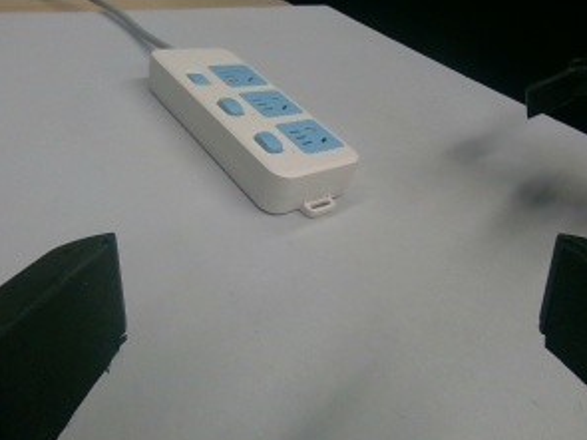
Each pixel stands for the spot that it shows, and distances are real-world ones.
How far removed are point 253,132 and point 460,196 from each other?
17.1cm

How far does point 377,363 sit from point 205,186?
0.138 m

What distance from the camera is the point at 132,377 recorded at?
0.162 metres

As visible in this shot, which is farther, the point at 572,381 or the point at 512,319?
the point at 512,319

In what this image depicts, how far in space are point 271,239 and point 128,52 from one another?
233mm

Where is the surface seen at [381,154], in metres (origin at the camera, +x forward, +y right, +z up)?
(0.345, 0.070, 0.052)

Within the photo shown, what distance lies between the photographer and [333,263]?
9.30 inches

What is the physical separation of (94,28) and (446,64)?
50.3cm

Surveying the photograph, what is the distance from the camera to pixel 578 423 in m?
0.200

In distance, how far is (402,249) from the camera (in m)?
0.261

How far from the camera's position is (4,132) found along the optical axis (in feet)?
0.805

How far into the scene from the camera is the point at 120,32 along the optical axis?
386 millimetres

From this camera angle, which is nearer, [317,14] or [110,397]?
[110,397]

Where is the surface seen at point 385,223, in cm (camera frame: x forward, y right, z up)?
(27.6, 5.8, -0.3)

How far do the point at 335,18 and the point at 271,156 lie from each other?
440 millimetres

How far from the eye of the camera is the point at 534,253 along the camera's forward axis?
0.298m

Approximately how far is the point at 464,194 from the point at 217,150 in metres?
0.192

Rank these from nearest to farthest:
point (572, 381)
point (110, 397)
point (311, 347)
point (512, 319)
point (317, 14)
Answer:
point (110, 397), point (311, 347), point (572, 381), point (512, 319), point (317, 14)

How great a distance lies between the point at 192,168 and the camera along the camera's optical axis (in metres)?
0.266

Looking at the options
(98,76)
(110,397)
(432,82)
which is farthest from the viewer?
(432,82)

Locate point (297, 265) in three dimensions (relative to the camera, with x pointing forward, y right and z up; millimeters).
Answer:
(228, 2, -24)

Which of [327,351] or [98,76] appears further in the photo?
[98,76]

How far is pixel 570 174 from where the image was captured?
1.374 feet
